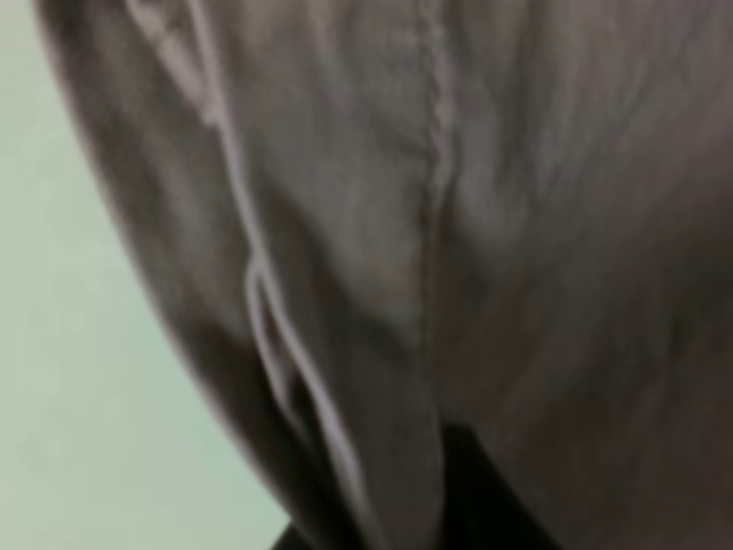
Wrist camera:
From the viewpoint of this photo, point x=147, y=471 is 23.7 centimetres away.
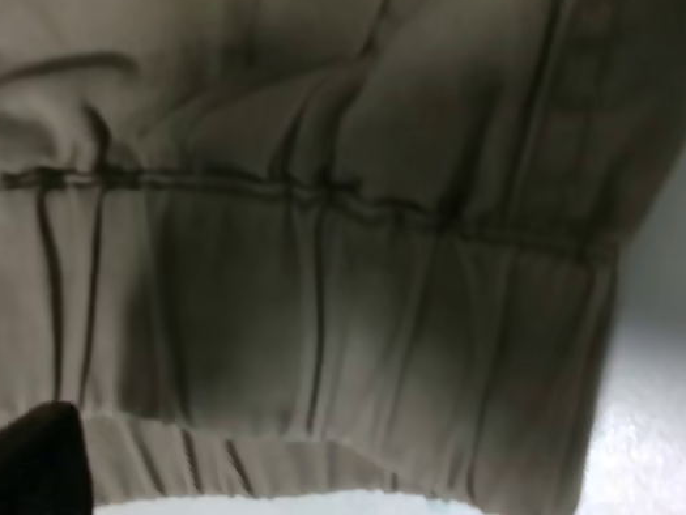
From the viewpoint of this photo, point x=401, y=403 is 12.0 centimetres away.
